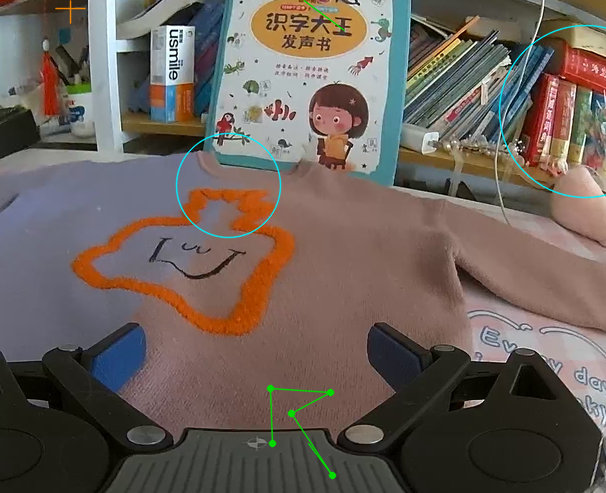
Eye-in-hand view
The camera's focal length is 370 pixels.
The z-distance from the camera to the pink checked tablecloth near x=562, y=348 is 20.4 centimeters.
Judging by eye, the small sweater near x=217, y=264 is 24.9 centimeters from the camera.
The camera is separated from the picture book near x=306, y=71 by 42.1 centimeters.
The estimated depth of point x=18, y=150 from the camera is 51.3 centimeters.
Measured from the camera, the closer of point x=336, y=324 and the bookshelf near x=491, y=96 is point x=336, y=324.
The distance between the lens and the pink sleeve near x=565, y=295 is 24.7 centimeters.
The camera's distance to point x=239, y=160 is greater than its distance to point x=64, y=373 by 38.7 centimeters.
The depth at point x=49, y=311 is 17.2 centimeters.
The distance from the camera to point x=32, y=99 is 56.1 centimeters.
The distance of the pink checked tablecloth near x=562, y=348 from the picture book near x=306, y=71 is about 39.7 centimeters.
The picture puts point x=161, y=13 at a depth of 42.8 centimeters.
